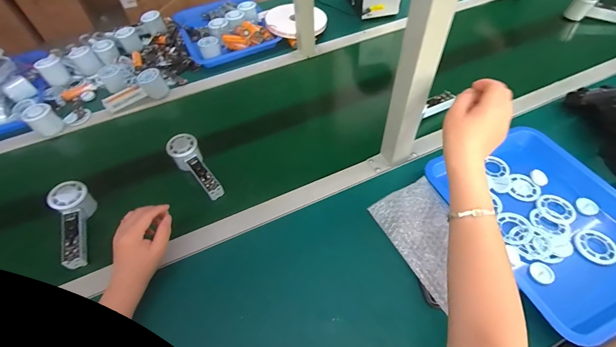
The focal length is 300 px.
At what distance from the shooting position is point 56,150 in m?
0.72

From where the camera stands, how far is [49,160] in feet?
2.38

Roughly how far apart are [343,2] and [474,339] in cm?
105.6

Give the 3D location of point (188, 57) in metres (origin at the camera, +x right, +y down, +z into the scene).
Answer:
(-0.340, -0.329, 0.861)

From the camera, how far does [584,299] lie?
0.42 metres

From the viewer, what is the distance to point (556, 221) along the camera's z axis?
1.638 ft

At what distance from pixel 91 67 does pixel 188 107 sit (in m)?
0.29

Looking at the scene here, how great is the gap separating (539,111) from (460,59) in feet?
0.72

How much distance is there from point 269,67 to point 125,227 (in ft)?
1.93

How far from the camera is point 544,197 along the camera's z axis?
531 millimetres

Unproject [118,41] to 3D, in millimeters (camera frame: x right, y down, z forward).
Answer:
(-536, -373, 854)

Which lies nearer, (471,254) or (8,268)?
(471,254)

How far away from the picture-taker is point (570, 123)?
640mm

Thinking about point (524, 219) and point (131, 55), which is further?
point (131, 55)

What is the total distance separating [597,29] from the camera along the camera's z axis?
0.89 meters

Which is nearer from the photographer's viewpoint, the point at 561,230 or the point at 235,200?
the point at 561,230

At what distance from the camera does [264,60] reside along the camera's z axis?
0.86 meters

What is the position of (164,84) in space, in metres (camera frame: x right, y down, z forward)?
(-0.363, -0.226, 0.764)

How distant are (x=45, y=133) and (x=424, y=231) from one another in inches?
33.21

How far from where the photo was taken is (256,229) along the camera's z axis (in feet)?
1.78

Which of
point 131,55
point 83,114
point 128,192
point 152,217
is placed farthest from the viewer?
point 131,55

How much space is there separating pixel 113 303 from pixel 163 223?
12.5cm

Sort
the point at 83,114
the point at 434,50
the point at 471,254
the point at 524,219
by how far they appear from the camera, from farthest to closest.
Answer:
the point at 83,114 > the point at 524,219 > the point at 434,50 > the point at 471,254
